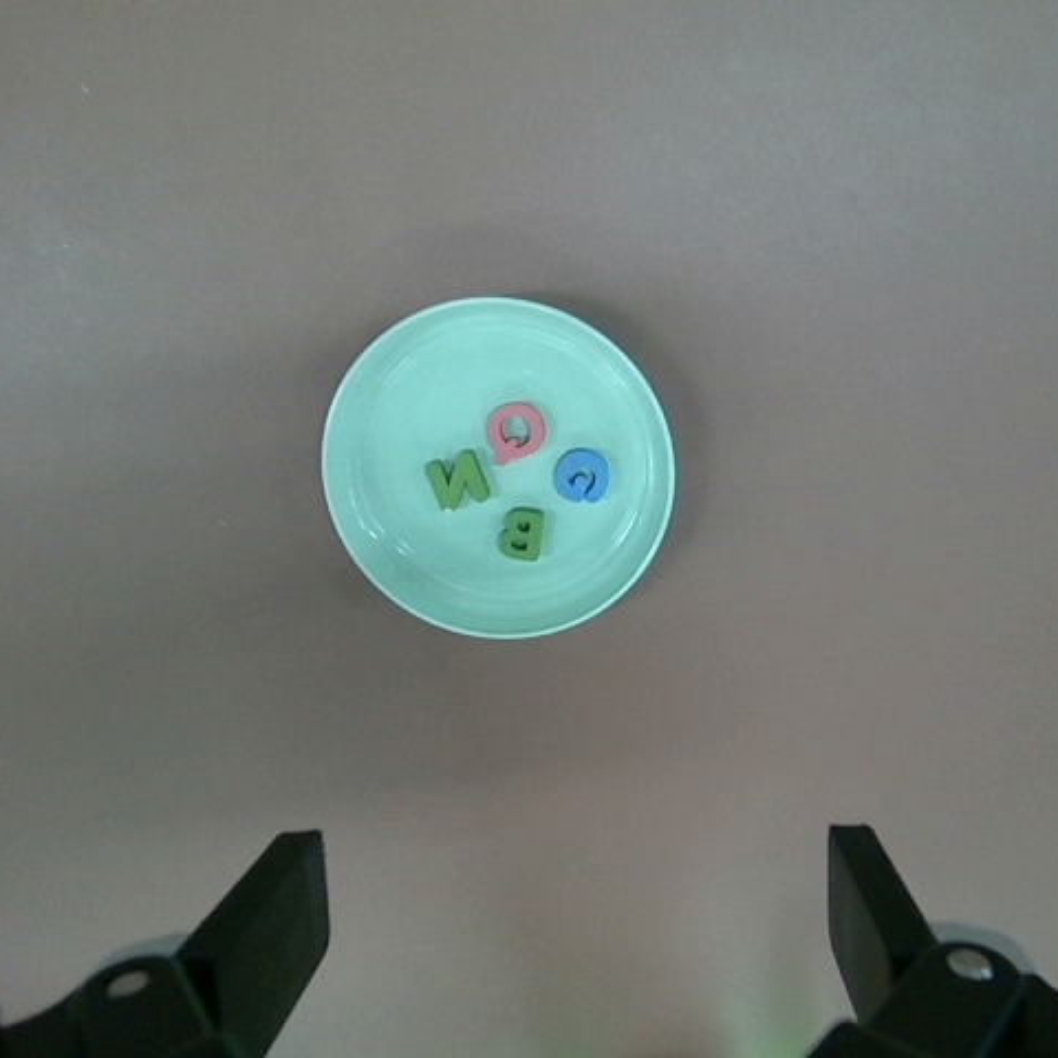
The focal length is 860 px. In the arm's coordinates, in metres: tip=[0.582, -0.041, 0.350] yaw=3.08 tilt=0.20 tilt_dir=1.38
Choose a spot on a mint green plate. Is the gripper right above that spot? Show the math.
Mint green plate: at (415, 402)
Where the gripper would land: (624, 449)
Error right in the picture ≈ -0.119 m
Error up in the picture ≈ 0.029 m
Picture right, in the arm's axes = (cos(yaw), sin(yaw)) = (cos(3.08), sin(3.08)) = (-0.998, 0.062)
Picture up, in the arm's axes = (-sin(yaw), cos(yaw)) = (-0.062, -0.998)
Move = error right · picture right + error up · picture up = -0.119 · (-0.998, 0.062) + 0.029 · (-0.062, -0.998) = (0.117, -0.036) m
New position = tip + move = (0.582, -0.041) + (0.117, -0.036) = (0.699, -0.077) m
Length of the move = √(0.117² + (-0.036)²) = 0.122 m
Lined up (within 0.02 m)? 0.122 ≥ 0.02, so no
